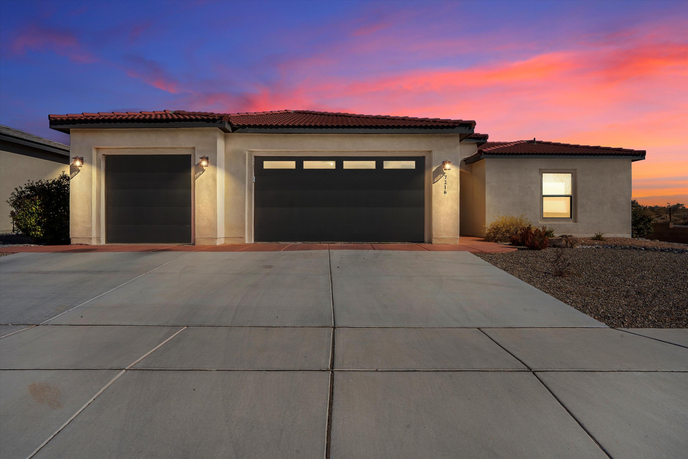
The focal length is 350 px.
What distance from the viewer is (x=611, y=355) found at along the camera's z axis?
365 centimetres

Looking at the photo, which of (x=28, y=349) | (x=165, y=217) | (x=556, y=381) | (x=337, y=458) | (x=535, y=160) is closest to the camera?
(x=337, y=458)

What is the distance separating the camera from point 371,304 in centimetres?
522

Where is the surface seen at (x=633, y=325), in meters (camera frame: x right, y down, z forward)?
(3.74, 1.24, 4.57)

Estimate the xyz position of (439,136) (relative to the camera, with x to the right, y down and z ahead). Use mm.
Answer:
(2915, -2838, 10773)

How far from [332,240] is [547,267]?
5.92m

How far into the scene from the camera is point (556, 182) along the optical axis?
13.6 metres

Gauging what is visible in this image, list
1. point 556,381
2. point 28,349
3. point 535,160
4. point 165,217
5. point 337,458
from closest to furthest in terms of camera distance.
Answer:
1. point 337,458
2. point 556,381
3. point 28,349
4. point 165,217
5. point 535,160

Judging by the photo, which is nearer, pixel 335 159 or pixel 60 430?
pixel 60 430

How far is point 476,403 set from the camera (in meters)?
2.83

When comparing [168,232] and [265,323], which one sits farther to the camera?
[168,232]

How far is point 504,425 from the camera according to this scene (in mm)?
2578

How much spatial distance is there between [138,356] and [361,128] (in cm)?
862

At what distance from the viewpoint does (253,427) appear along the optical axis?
2.56 metres

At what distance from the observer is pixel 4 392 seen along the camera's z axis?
3.00 metres

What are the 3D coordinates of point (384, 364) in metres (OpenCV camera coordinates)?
(0.40, 1.32, 3.45)

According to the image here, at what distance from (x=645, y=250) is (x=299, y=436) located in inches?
431

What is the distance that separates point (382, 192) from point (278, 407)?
8.74 m

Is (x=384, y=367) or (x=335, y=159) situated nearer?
(x=384, y=367)

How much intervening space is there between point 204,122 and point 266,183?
2.42 meters

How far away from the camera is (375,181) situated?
10.9 metres

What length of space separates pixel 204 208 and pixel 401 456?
30.4 ft

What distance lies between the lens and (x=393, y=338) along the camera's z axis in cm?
406
